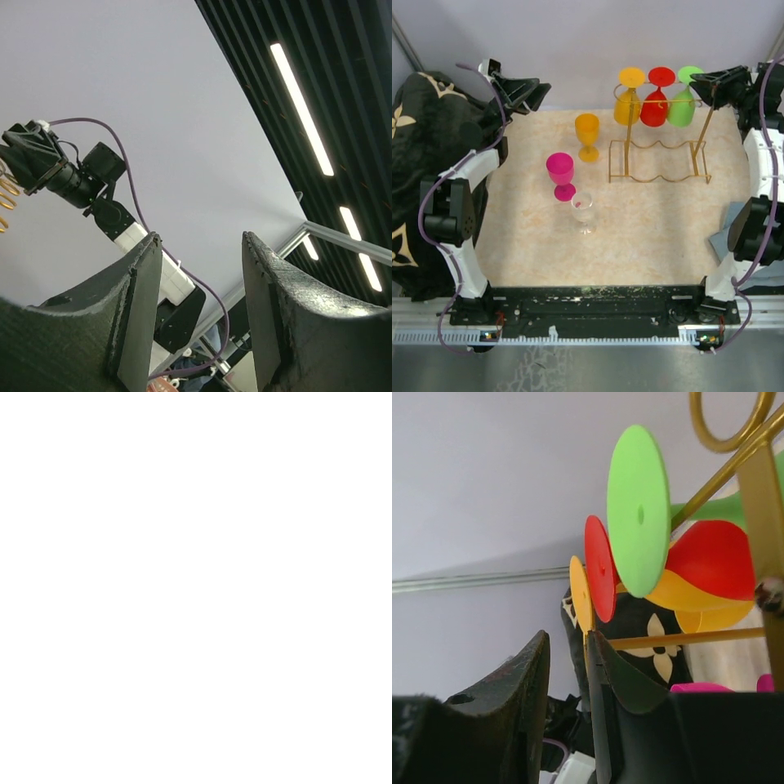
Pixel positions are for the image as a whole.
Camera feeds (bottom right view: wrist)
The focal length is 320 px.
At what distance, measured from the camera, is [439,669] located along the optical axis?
0.930m

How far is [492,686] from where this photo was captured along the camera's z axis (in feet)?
0.267

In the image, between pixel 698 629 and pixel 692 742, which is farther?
pixel 698 629

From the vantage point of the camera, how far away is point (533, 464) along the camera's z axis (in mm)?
494

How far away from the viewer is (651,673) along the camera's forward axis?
30.68 inches

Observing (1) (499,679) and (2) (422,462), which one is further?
(2) (422,462)

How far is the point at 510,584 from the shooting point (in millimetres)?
1017

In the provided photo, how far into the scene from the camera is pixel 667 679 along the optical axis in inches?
30.72

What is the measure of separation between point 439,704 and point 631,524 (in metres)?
0.136

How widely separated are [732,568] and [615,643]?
0.401 ft

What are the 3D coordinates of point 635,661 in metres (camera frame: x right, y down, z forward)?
(0.114, 0.179, 0.785)

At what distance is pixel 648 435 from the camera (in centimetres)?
12.3

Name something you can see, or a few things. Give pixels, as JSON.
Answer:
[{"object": "rack post", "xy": [770, 506]}]

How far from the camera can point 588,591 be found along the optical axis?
271mm

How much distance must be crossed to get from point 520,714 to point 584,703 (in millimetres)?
832

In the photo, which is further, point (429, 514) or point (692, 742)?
point (429, 514)

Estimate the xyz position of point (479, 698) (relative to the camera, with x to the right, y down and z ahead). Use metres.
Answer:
(-0.025, 0.025, 0.072)

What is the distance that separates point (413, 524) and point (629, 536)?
1.948 feet
